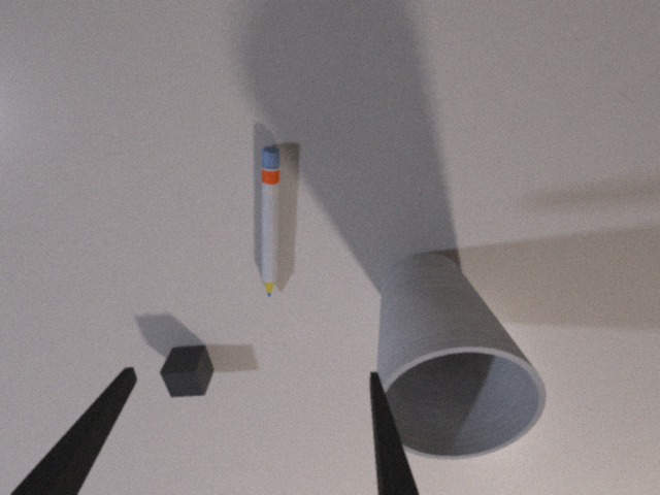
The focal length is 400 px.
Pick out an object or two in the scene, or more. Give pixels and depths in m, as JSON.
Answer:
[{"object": "pen", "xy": [270, 215], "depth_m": 0.230}, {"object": "cup", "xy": [451, 386], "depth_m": 0.229}, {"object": "cube", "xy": [188, 371], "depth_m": 0.273}]

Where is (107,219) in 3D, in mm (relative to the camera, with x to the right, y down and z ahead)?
(-136, -17, 245)

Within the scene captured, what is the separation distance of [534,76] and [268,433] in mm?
325

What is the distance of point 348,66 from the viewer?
0.652 ft

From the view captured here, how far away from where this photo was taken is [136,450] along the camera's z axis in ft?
1.186

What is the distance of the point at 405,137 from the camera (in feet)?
0.707

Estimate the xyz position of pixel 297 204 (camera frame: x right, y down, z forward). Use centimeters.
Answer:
(-1.9, -2.5, 23.7)

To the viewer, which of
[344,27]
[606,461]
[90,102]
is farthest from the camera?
[606,461]

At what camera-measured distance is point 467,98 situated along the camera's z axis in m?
0.205

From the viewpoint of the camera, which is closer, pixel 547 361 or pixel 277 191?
pixel 277 191

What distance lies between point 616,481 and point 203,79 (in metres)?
0.473

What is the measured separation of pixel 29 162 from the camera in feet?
0.748

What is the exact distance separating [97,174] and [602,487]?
49.1cm

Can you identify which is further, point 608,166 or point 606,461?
point 606,461

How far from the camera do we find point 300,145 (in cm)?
21.9

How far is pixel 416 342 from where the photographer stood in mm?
176

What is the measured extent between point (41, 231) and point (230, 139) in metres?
0.139

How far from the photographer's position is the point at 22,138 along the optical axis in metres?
0.221
